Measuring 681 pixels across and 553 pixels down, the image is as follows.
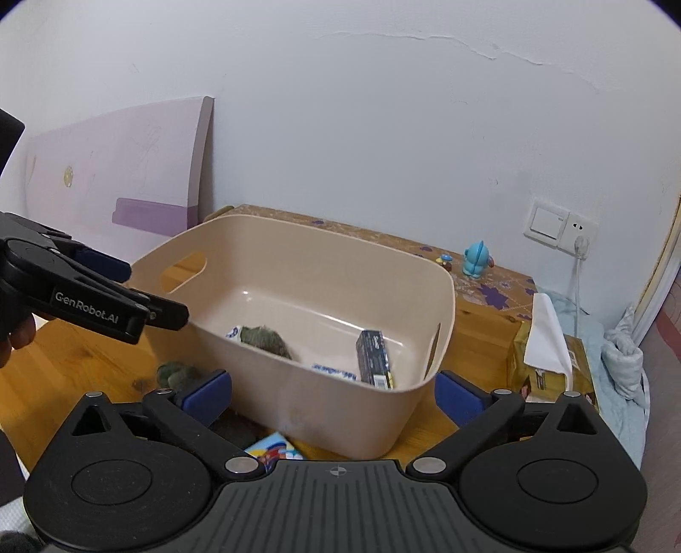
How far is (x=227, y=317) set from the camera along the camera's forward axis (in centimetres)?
40.7

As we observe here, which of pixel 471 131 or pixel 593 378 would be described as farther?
pixel 471 131

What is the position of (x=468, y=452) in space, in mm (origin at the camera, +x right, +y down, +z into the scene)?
(29, 34, 61)

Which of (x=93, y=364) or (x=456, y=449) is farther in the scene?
(x=93, y=364)

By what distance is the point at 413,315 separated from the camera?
36.7cm

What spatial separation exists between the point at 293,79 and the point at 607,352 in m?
0.873

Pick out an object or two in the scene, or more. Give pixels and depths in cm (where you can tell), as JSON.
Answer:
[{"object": "colourful packet", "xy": [274, 451]}, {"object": "wall socket", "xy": [578, 232], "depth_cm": 53.5}, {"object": "blue figurine", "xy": [476, 257], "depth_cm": 55.7}, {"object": "yellow tissue box", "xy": [549, 365], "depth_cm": 28.3}]

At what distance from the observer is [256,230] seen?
1.311 ft

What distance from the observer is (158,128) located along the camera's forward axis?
683 millimetres

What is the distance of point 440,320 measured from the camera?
0.989ft

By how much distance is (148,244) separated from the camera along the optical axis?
81.3cm

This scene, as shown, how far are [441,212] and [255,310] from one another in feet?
1.457

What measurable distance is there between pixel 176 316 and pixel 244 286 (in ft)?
0.865

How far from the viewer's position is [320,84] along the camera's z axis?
0.575 meters

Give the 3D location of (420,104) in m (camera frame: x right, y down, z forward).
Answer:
(0.163, -0.390, 0.537)

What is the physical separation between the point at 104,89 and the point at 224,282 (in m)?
1.058

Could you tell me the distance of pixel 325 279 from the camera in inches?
15.69

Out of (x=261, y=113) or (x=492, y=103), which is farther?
(x=261, y=113)
